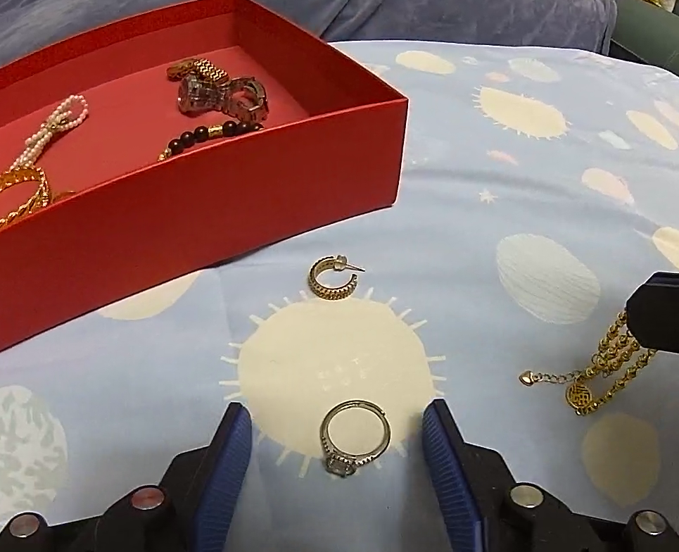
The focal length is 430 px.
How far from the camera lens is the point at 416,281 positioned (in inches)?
6.27

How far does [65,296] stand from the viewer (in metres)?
0.132

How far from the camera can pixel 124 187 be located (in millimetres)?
118

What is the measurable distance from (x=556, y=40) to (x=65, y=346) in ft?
3.481

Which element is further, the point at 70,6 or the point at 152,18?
the point at 70,6

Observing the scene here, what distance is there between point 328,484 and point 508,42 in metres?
0.940

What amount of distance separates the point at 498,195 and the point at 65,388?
0.652 ft

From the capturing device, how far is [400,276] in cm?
16.1

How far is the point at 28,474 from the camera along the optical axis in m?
0.102

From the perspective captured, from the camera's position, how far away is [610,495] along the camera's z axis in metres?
0.105

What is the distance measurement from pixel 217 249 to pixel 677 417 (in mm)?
186

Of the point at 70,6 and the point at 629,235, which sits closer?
the point at 629,235

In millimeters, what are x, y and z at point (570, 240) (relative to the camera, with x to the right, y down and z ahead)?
(105, -18, 179)

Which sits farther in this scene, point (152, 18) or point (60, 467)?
point (152, 18)

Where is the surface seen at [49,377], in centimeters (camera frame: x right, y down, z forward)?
(-10.2, 3.4, 12.6)

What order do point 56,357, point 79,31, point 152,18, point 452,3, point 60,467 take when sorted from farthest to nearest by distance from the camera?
point 452,3 > point 79,31 > point 152,18 > point 56,357 > point 60,467

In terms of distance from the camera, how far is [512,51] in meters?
0.354

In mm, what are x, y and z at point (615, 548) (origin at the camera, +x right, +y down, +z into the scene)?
(54, 51, 59)

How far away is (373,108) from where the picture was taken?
14.2 centimetres

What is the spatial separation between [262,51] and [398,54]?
11.3 centimetres

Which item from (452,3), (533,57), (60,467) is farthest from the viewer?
(452,3)

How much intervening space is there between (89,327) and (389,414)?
0.110m

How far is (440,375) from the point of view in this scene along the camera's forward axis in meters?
0.134
